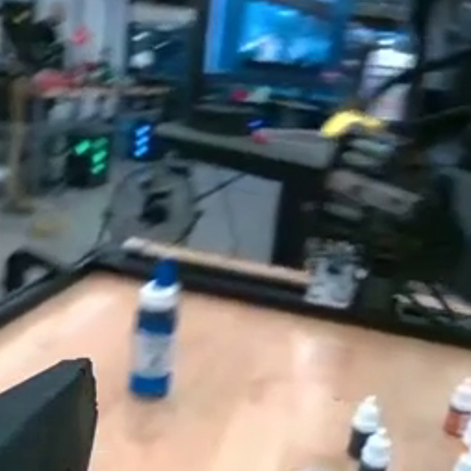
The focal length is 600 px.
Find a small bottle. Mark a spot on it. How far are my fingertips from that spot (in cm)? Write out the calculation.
Where the fingertips would meet: at (292, 368), depth ~ 11.0 cm
Small bottle: at (160, 293), depth ~ 46.2 cm
Forward = object depth - fingertip depth = 46.2 - 11.0 = 35.2 cm
Right of the fingertips ~ -6.9 cm
Down from the fingertips ~ 0.4 cm
Total distance = sqrt(forward**2 + right**2 + down**2) = sqrt(35.2**2 + (-6.9)**2 + 0.4**2) = 35.9 cm
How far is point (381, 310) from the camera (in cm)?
69.3
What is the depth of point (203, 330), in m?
0.617
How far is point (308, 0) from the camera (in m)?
1.341
